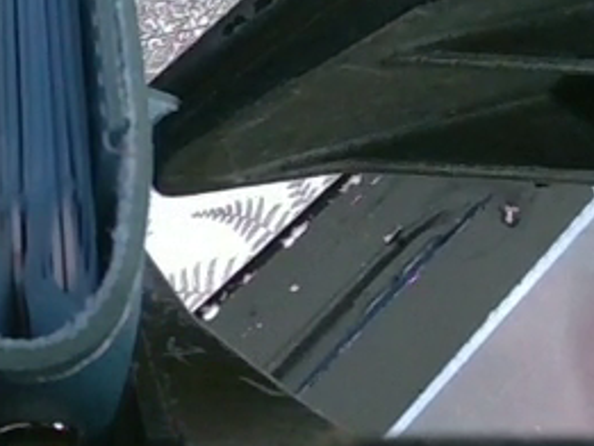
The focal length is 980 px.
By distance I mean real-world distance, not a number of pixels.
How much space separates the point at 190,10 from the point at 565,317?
308 mm

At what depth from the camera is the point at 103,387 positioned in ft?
0.25

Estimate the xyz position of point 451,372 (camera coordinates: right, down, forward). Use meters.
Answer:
(0.068, 0.068, 0.490)

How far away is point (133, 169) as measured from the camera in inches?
2.97

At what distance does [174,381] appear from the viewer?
0.293ft

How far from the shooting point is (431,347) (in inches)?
18.70

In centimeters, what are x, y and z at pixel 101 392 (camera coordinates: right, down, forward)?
(-1.5, 1.3, 7.7)

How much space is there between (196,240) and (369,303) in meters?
0.11

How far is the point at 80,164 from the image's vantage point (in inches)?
3.03

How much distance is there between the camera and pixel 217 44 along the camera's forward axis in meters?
0.13

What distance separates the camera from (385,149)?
0.15 m

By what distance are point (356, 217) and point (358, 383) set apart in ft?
0.24

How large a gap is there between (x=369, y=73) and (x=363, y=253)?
0.30m

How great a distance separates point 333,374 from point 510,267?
124mm

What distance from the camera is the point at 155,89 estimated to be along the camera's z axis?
13.0cm

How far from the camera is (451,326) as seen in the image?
18.96 inches

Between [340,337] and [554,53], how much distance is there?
0.30 meters

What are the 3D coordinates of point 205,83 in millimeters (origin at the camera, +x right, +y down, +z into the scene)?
(-12, -18, 128)
